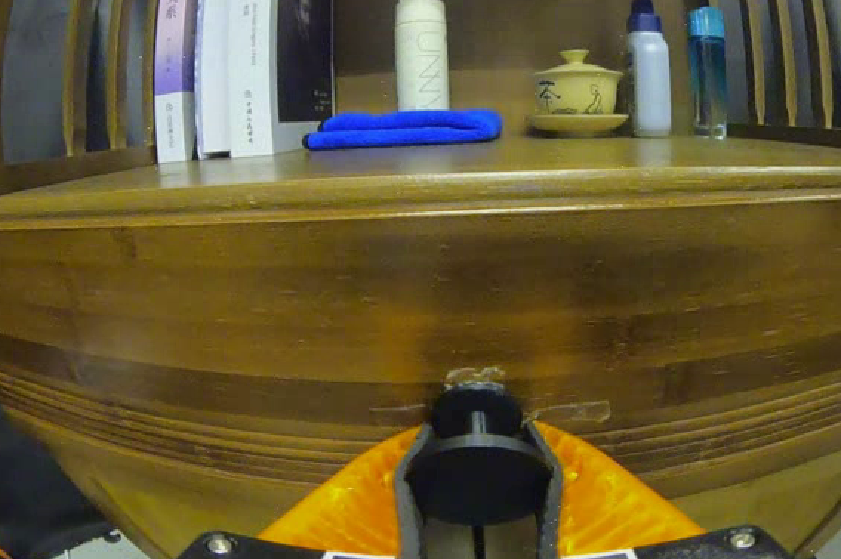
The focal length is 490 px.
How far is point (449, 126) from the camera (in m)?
0.330
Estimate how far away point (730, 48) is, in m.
0.419
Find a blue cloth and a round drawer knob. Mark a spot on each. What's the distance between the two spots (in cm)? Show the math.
Blue cloth: pixel (404, 129), depth ≈ 33.1 cm
Round drawer knob: pixel (476, 468), depth ≈ 10.6 cm
Offset in the image plane ≈ 15.5 cm
Depth offset = 33.1 - 10.6 = 22.5 cm
Total distance = √(offset in the image plane² + depth offset²) = √(15.5² + 22.5²) = 27.3 cm
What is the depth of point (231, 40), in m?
0.295
